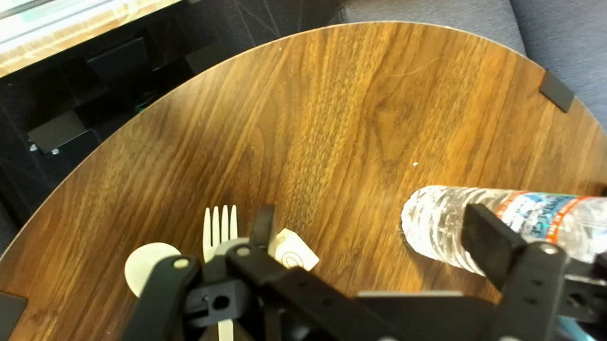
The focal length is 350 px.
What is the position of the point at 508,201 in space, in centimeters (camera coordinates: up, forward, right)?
(-1.7, 21.4, 12.5)

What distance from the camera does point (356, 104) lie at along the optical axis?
0.958 feet

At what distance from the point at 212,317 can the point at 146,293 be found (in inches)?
1.07

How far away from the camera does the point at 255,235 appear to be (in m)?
0.13

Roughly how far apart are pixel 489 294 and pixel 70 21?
0.56 metres

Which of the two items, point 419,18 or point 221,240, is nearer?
point 221,240

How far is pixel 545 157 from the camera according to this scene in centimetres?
37.1

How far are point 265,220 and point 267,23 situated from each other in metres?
1.28

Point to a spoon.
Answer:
(149, 265)

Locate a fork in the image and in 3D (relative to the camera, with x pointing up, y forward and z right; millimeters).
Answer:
(212, 244), at (-51, 252, -68)

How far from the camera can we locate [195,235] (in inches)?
9.91

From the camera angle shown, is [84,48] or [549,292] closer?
[549,292]

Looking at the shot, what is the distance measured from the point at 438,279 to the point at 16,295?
12.84 inches

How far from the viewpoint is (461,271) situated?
338mm

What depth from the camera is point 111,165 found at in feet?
0.76

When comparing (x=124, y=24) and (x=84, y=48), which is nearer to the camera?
(x=124, y=24)

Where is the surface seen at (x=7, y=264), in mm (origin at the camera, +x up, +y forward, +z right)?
(-56, 213, -182)

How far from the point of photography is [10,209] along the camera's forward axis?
3.379 ft

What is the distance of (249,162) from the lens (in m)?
0.26
